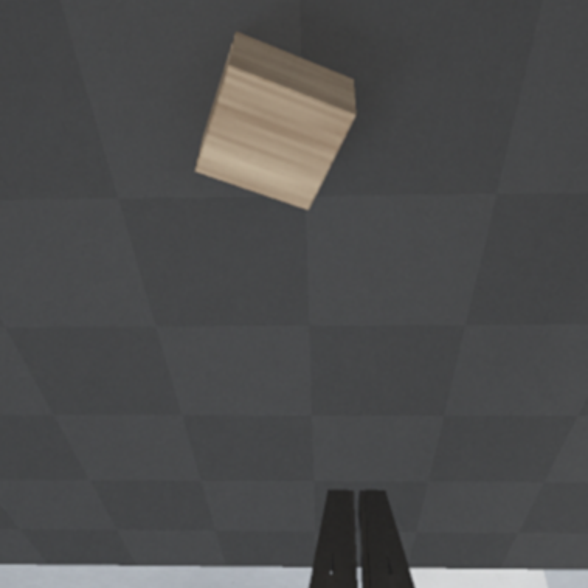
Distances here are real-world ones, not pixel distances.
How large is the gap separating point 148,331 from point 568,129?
0.152 metres

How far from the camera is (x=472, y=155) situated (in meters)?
0.179

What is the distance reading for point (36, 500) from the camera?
32.8 cm

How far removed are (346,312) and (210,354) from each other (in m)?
0.056

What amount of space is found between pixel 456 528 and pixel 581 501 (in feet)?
0.215

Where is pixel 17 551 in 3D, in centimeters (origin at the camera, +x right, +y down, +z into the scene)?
(-16.7, 15.6, 37.5)

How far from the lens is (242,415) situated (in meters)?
0.269

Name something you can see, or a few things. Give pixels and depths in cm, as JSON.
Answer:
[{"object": "block", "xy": [275, 123], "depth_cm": 15.4}]

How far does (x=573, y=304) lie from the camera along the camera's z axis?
218mm

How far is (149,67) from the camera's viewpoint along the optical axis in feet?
0.540

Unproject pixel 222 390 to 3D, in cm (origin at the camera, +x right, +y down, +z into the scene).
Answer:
(-2.9, 3.9, 25.7)

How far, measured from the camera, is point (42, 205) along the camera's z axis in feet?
0.641

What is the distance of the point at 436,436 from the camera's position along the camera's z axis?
0.907 feet

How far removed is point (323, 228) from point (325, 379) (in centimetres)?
7.5

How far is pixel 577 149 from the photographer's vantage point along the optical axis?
177mm
